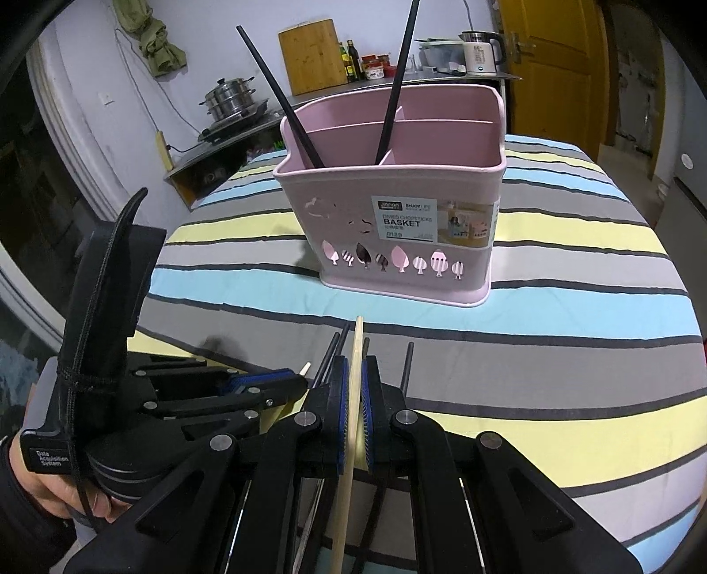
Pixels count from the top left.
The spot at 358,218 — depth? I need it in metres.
Around 0.167m
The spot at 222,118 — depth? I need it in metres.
Around 1.023m
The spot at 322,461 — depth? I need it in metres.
Around 0.065m
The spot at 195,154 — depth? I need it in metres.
Around 1.073m
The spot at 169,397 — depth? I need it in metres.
Around 0.129m
